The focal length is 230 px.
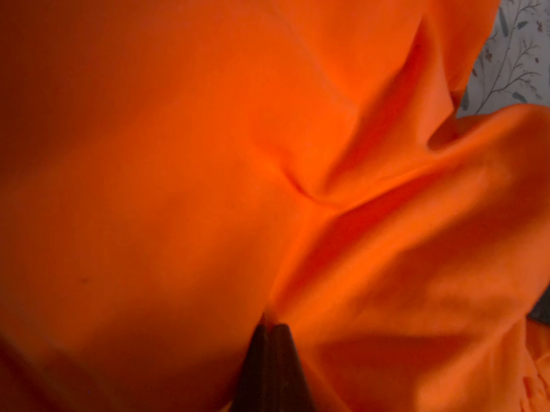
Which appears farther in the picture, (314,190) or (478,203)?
(478,203)

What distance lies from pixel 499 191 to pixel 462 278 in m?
0.050

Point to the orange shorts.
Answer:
(152,161)

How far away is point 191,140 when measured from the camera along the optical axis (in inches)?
2.76

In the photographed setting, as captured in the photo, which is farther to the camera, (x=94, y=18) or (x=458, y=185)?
(x=458, y=185)

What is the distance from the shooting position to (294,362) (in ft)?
0.237

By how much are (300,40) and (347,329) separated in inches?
4.51

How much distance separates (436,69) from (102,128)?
0.488 ft

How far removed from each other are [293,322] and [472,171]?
0.114 m

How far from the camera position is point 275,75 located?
0.256 ft

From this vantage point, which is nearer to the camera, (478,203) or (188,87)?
(188,87)

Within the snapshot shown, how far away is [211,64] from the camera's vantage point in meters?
0.070

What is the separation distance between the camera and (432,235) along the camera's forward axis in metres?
0.112

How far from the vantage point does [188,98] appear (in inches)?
2.70

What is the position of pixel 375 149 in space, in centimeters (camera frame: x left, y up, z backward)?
(-4.4, 2.3, -10.2)

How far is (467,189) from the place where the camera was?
0.118 meters

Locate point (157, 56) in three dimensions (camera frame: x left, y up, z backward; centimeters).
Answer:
(3.5, 4.1, -6.7)

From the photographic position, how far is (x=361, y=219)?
105 mm
